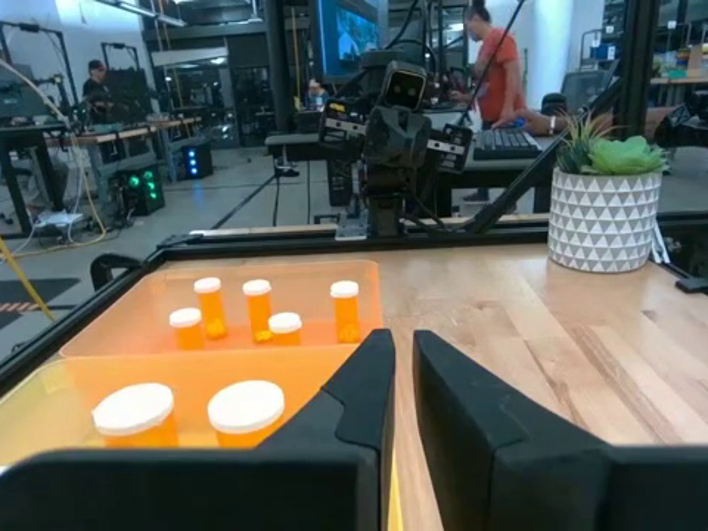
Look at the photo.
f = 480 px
Which is closest to the camera between point (210, 289) and point (589, 170)?
=> point (210, 289)
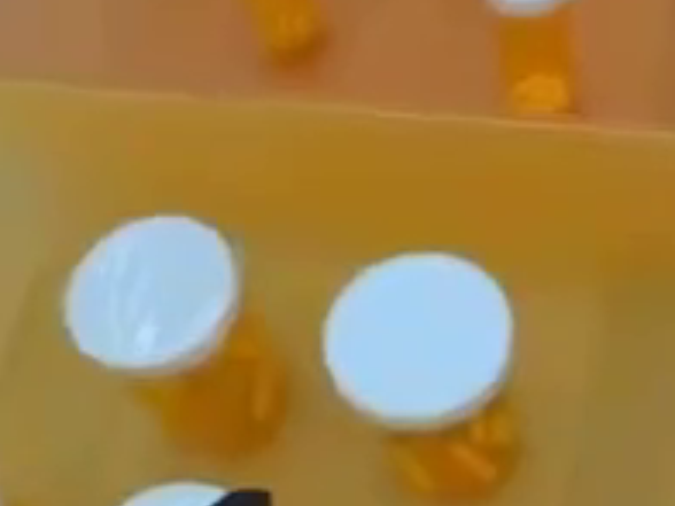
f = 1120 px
Which is closest to the camera between point (335, 328) and point (273, 135)?
=> point (335, 328)
